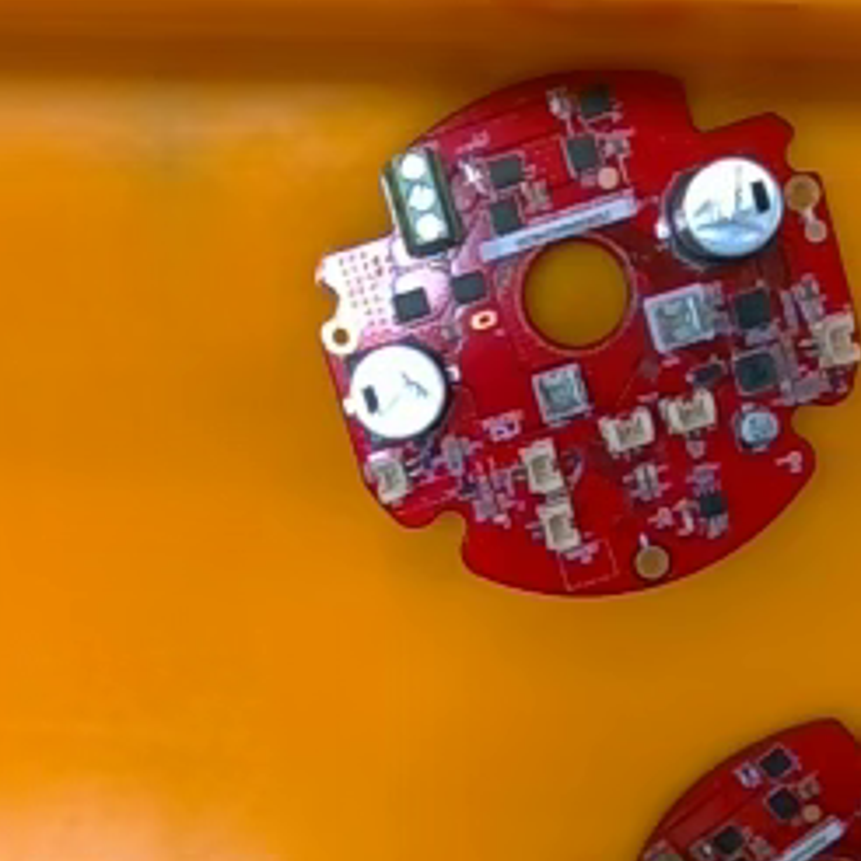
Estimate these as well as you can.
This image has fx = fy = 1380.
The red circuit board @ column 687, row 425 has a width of 9.1 cm.
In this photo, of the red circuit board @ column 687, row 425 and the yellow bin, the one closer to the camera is the red circuit board.
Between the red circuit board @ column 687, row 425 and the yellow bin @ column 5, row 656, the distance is 14.2 cm.
